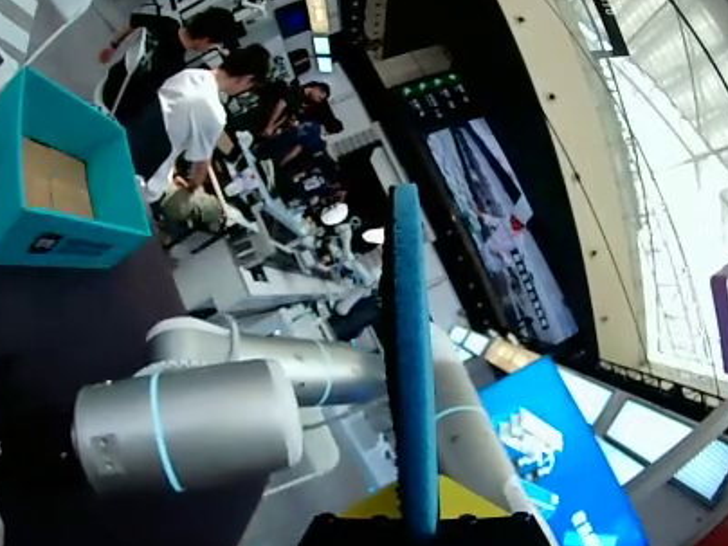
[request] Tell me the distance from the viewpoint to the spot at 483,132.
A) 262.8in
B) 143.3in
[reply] A
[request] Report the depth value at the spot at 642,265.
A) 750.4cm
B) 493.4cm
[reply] B
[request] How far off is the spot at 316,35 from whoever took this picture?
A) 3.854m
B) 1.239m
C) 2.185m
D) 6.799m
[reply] D
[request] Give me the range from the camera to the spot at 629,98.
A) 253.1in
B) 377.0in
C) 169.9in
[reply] C
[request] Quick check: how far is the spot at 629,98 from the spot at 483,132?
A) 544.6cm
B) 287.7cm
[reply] B
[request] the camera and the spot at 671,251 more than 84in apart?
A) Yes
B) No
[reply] A
